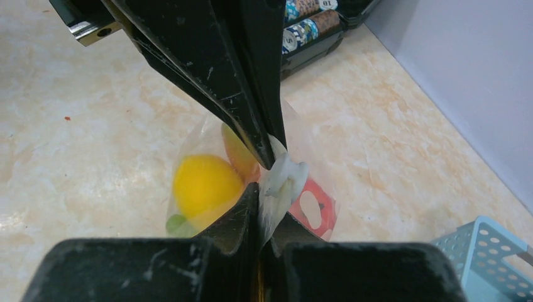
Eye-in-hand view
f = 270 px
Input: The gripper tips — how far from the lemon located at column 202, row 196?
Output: about 10.0 centimeters
